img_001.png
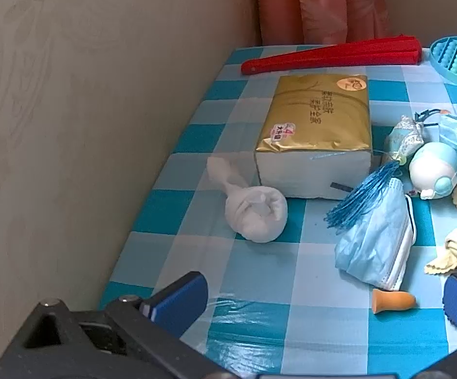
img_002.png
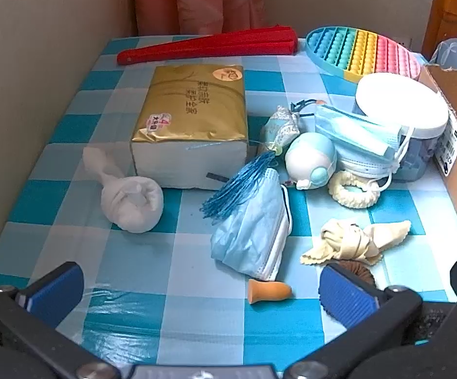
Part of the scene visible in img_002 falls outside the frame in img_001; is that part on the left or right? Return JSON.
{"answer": "right"}
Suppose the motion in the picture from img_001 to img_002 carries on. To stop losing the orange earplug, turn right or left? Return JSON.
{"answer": "left"}
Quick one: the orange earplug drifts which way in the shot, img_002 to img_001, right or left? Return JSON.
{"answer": "right"}
